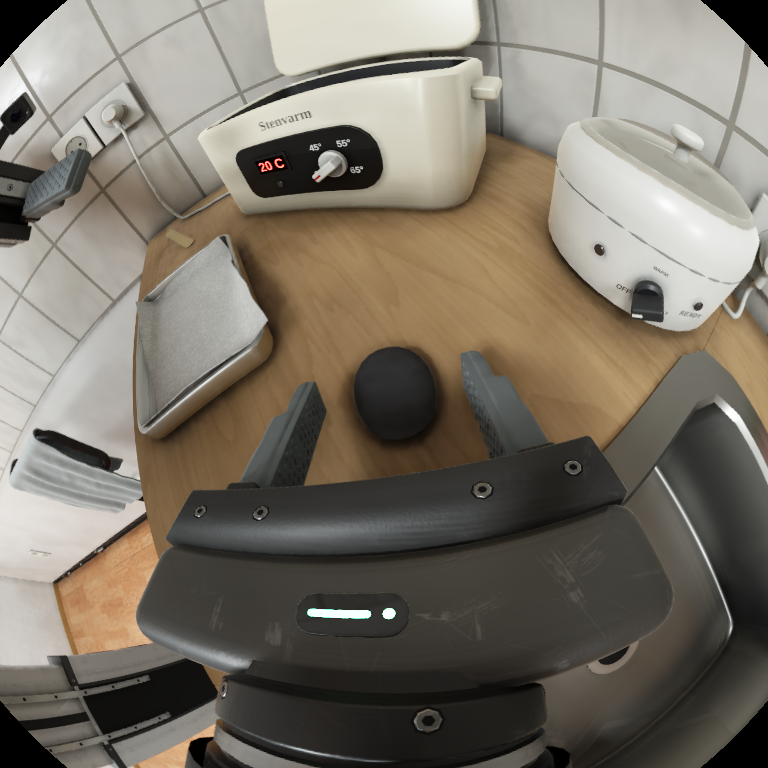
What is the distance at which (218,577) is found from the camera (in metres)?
0.046

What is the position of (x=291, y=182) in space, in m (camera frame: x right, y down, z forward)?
(-0.097, -0.211, 0.255)

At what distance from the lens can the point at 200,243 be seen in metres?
0.330

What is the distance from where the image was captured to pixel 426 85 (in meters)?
0.137

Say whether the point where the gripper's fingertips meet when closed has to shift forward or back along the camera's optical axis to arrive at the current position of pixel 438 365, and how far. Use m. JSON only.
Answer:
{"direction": "forward", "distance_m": 0.028}

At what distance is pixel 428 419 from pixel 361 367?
5.0cm

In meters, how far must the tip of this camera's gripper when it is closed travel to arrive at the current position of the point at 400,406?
0.014

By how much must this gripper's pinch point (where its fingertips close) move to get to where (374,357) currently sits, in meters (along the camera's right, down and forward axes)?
(-0.009, -0.015, 0.023)

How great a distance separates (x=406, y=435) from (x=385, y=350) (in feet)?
0.172

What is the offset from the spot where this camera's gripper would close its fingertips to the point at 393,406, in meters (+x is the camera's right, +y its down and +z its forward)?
(0.002, 0.012, 0.006)

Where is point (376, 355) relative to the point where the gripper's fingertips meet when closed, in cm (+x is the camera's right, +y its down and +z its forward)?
(-0.7, -1.7, 2.4)

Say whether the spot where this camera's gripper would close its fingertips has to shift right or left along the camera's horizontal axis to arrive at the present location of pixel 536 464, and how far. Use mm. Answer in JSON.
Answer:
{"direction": "right", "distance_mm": 30}

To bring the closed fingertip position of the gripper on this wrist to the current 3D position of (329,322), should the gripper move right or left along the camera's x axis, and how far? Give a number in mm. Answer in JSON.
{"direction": "left", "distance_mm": 43}

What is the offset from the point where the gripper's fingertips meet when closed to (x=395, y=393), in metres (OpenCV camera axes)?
(0.003, 0.005, 0.009)

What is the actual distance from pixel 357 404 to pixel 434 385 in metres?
0.044

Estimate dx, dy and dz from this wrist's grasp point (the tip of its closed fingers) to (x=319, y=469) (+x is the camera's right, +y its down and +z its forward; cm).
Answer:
(-4.1, 5.0, 1.5)

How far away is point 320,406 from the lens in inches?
6.03

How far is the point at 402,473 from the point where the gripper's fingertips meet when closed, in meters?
0.050

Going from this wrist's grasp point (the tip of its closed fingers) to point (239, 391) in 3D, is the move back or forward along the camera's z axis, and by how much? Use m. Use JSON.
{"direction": "forward", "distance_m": 0.051}

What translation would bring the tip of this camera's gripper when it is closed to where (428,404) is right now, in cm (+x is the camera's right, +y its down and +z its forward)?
(2.1, 1.1, 0.6)
